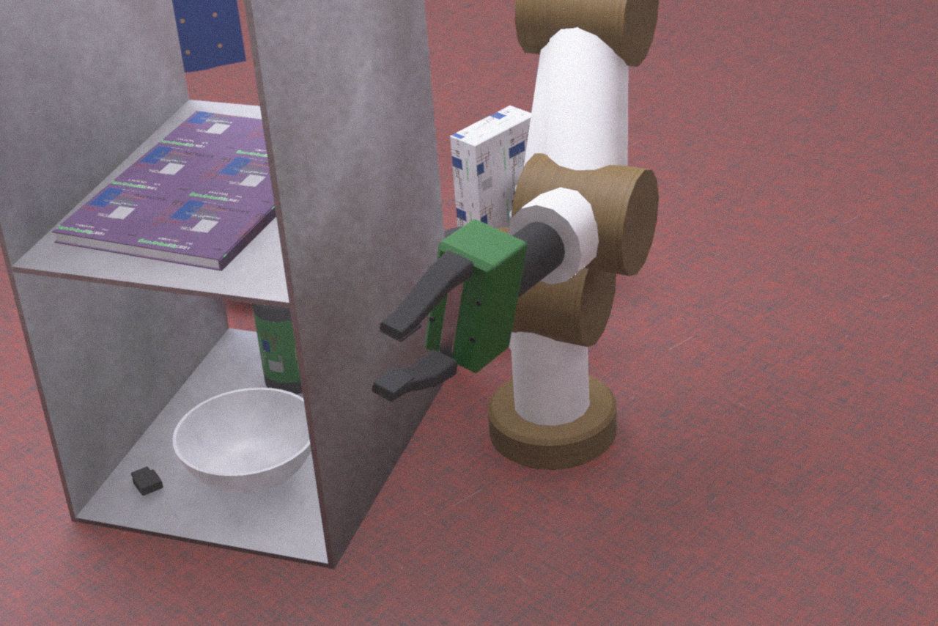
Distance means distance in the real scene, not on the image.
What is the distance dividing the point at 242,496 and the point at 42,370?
217 millimetres

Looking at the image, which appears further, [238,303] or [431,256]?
[238,303]

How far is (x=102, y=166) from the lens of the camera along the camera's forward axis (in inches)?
56.84

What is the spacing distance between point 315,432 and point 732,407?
1.461 feet

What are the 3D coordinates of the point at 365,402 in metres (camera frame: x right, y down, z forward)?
(-0.091, 0.079, 1.421)

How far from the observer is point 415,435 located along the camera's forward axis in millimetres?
1552

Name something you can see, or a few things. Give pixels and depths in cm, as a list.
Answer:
- book (184, 197): 138.8 cm
- bowl (244, 440): 154.0 cm

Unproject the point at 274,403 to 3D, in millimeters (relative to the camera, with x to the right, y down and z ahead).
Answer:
(-184, 86, 1539)

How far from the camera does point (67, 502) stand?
1466 mm

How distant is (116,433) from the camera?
5.002ft

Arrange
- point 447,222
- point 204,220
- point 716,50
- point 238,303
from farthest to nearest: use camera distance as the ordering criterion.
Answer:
point 716,50 → point 447,222 → point 238,303 → point 204,220

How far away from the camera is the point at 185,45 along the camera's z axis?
1870 mm

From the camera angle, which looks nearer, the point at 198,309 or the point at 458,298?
the point at 458,298

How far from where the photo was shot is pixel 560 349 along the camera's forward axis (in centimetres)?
145.0

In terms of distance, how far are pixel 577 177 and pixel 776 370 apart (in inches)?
14.44

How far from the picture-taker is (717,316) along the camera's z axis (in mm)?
1692

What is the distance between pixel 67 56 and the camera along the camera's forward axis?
1369 mm

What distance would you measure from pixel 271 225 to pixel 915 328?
0.689 metres
